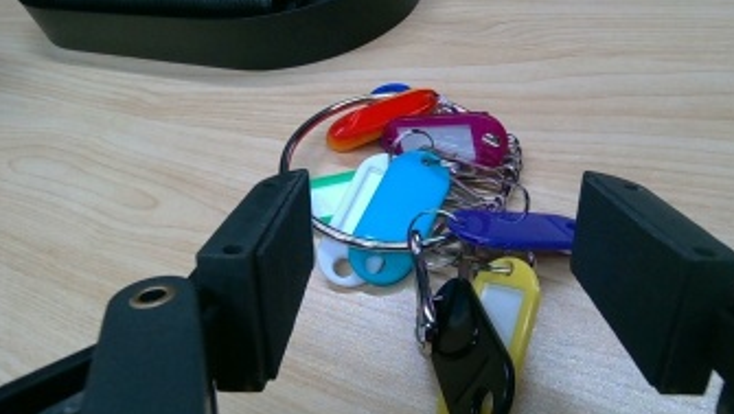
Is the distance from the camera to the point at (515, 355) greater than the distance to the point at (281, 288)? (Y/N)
Y.
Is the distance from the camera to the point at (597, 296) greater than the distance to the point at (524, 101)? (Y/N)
N.
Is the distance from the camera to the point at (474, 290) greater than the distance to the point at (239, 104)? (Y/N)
N.
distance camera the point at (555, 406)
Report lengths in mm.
118 millimetres.
